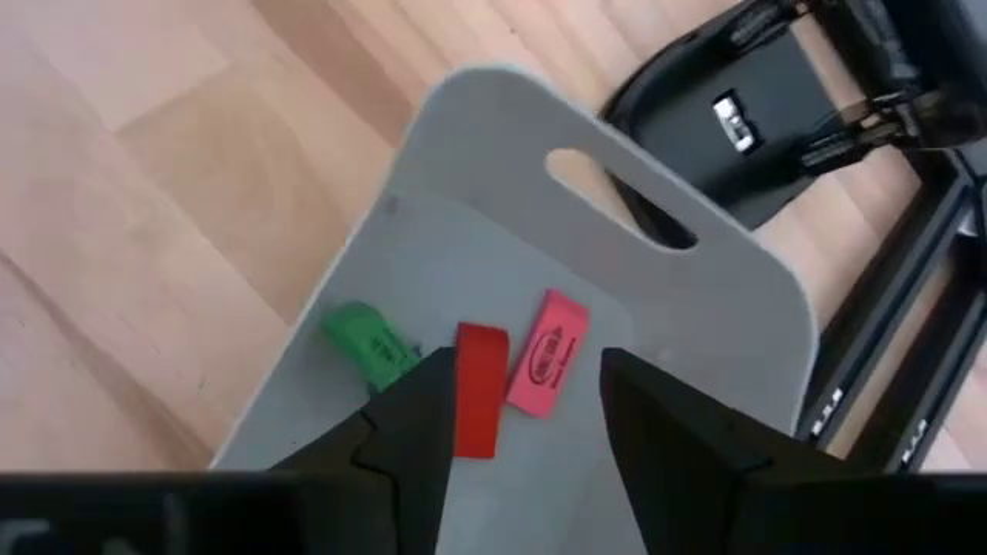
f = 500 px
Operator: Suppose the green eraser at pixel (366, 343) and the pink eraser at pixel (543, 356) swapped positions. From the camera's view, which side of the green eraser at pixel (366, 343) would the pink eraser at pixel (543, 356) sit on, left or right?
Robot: left
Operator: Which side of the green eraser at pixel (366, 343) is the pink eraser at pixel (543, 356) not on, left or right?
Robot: left
